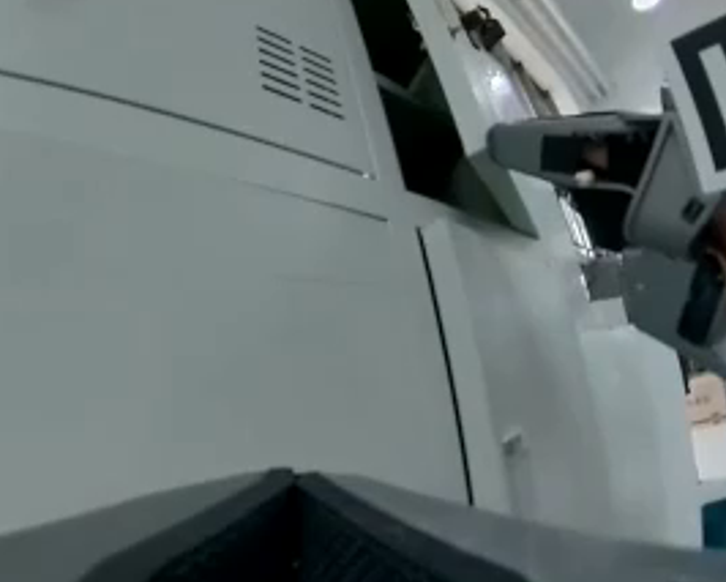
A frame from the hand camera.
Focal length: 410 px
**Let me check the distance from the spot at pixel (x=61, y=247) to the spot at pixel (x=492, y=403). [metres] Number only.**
0.263

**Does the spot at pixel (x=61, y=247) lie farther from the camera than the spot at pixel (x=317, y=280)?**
No.

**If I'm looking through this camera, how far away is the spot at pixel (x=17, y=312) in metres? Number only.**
0.104

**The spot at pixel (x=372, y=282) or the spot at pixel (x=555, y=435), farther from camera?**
spot at pixel (x=555, y=435)

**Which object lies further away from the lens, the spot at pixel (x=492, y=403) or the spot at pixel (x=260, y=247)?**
spot at pixel (x=492, y=403)

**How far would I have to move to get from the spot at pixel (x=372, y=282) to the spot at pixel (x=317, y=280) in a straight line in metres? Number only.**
0.040

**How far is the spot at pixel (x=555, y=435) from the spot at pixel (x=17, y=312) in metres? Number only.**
0.374

